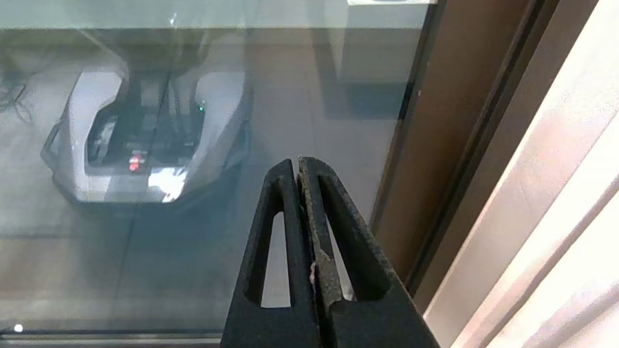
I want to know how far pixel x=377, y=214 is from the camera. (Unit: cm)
Looks like 81.0 cm.
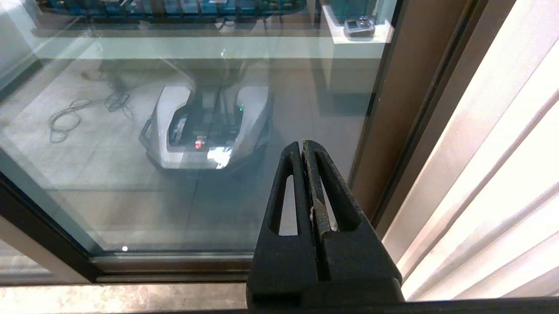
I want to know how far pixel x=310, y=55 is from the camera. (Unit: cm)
Looks like 56.2 cm.
